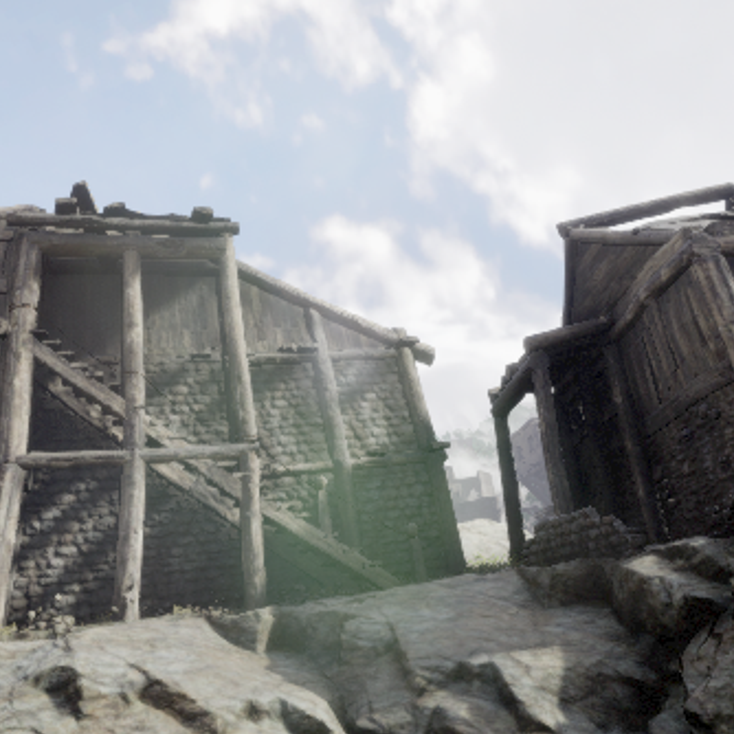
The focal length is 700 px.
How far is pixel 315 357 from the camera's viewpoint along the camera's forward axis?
18.9m

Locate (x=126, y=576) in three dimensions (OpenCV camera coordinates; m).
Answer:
(-4.49, 3.73, 13.73)

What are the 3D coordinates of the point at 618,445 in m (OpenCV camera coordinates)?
(6.28, 1.79, 18.71)

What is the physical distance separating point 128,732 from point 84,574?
7.00 m

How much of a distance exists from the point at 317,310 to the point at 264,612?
859 cm

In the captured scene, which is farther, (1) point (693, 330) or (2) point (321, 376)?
(2) point (321, 376)

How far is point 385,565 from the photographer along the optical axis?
58.0 ft

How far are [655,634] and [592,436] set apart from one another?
30.1ft

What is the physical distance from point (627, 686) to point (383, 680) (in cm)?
341

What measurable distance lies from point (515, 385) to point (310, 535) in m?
7.49

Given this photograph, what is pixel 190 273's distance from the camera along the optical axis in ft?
61.2

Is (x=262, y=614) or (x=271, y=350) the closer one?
(x=262, y=614)

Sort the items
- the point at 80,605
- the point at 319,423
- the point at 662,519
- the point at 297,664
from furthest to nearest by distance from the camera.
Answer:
1. the point at 319,423
2. the point at 662,519
3. the point at 80,605
4. the point at 297,664

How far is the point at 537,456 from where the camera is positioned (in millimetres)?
48875

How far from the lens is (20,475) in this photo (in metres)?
13.8

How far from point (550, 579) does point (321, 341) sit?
29.1 feet

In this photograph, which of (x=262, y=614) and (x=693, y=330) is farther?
(x=693, y=330)

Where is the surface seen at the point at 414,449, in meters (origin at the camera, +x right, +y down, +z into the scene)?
(1.15, 1.96, 18.93)

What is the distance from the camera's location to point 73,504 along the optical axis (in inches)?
630

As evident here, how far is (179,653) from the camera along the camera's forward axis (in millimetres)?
10852

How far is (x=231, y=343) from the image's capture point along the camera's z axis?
16083 mm

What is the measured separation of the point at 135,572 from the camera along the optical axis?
13.8 metres

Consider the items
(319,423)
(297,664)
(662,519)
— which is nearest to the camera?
(297,664)
